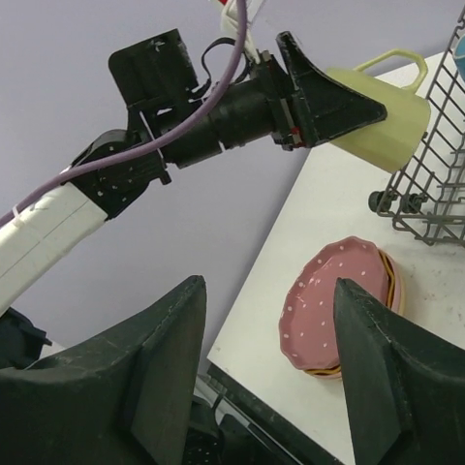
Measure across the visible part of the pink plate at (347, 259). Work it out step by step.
Real size ≈ 19.6 cm
Edges: (288, 359), (374, 245)
Size in pixels = √((374 − 288)² + (359 − 245)²) = 143 px
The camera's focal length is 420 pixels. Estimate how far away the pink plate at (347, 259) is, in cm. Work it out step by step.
Depth = focal length × real size ÷ size in pixels = 420 × 19.6 ÷ 143 = 57.6 cm
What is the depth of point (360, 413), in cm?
10.2
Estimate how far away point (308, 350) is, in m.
0.57
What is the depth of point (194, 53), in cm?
85.7
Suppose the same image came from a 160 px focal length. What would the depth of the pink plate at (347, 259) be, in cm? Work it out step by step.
Depth = focal length × real size ÷ size in pixels = 160 × 19.6 ÷ 143 = 21.9 cm
